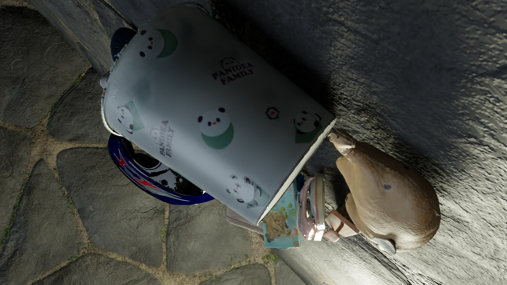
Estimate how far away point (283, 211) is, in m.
0.75
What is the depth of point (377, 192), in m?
0.42
